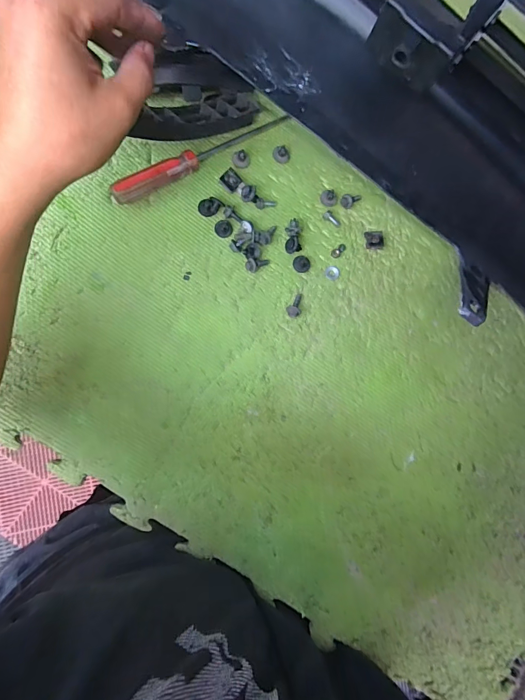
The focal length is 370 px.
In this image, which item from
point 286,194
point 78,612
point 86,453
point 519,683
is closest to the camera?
point 78,612

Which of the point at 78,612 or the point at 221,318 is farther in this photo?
the point at 221,318

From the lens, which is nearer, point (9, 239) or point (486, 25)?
point (9, 239)

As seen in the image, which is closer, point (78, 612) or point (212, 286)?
point (78, 612)

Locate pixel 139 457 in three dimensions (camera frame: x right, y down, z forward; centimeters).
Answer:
(-12.9, 11.3, 39.3)

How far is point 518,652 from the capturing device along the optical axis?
40.7 cm

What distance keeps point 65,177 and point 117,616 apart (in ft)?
0.934

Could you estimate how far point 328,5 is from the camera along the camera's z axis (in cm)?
39.4

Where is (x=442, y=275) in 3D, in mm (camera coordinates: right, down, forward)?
(213, -87, 438)

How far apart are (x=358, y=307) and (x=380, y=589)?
1.009 feet

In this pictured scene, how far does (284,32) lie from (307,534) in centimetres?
54.3

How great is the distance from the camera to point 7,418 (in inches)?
14.97

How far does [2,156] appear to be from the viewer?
227 mm

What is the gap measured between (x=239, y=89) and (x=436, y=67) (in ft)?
0.700

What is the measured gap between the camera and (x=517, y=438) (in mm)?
421

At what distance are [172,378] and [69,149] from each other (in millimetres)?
225

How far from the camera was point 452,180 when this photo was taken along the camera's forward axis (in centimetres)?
41.8

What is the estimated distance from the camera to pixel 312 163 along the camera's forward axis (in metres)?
0.439

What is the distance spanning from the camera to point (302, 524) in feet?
1.319

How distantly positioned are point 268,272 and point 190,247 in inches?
3.49

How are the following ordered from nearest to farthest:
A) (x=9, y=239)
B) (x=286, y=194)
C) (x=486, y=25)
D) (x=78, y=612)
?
(x=78, y=612)
(x=9, y=239)
(x=486, y=25)
(x=286, y=194)

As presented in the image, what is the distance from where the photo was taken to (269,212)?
1.389 feet

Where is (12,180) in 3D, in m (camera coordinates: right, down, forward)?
(-0.154, -0.104, 0.231)
